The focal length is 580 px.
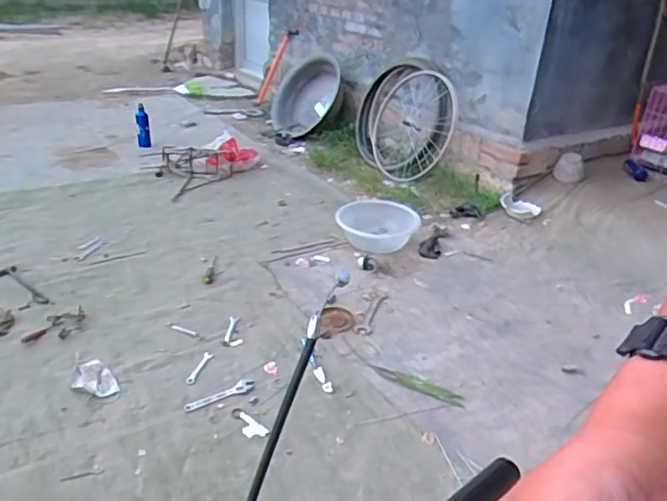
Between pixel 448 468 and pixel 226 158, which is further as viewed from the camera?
pixel 226 158

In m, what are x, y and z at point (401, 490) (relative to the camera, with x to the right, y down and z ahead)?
(0.145, 0.513, 1.239)

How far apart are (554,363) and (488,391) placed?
0.24 m

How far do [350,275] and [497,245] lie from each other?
0.63 meters

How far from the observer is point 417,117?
2717 mm

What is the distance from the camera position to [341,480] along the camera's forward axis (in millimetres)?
1283

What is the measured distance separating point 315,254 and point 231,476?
1017 millimetres

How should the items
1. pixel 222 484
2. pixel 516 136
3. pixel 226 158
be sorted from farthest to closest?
pixel 226 158
pixel 516 136
pixel 222 484

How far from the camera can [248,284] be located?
2016 millimetres

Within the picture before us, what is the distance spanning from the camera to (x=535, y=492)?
270mm

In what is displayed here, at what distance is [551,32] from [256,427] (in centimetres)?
172.4

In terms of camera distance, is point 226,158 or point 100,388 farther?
point 226,158

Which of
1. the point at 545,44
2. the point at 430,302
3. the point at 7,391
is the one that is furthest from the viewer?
the point at 545,44

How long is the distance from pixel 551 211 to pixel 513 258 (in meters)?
0.35

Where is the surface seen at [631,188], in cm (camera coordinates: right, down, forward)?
(122.8, -25.4, 237.6)

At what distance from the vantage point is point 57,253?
2133 millimetres

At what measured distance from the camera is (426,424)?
1456 mm

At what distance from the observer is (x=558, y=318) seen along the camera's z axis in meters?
1.90

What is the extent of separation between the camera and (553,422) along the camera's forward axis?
4.799 ft

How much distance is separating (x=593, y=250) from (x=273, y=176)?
1.49 m

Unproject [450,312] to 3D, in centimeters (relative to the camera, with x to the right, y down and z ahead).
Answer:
(38.2, 20.0, 187.6)

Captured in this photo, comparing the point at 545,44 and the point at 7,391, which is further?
the point at 545,44

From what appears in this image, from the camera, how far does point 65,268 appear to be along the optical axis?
204.7cm
